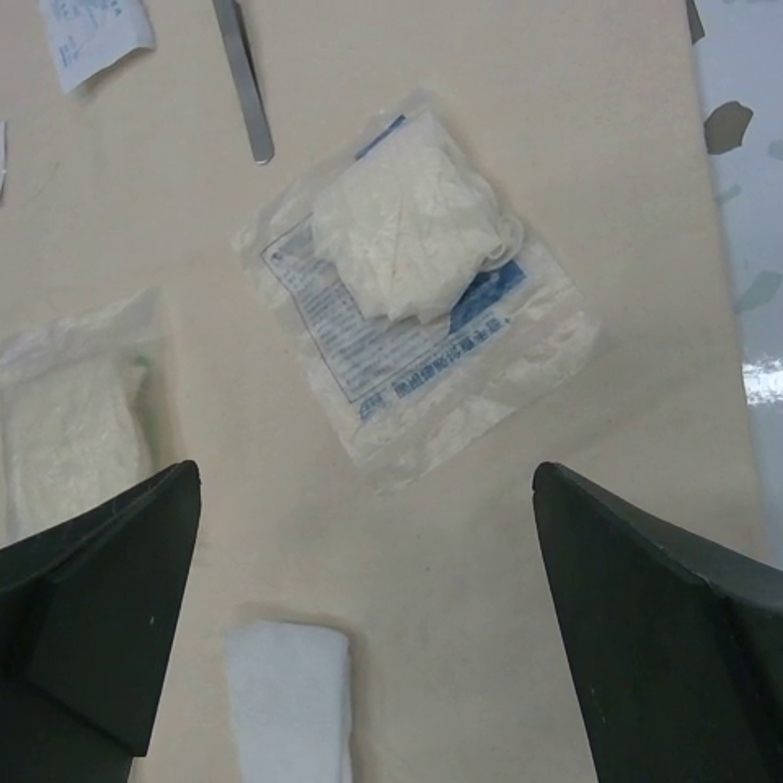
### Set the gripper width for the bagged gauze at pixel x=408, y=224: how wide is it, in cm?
About 6.3 centimetres.

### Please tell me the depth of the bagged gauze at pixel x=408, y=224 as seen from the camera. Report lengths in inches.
About 9.3 inches.

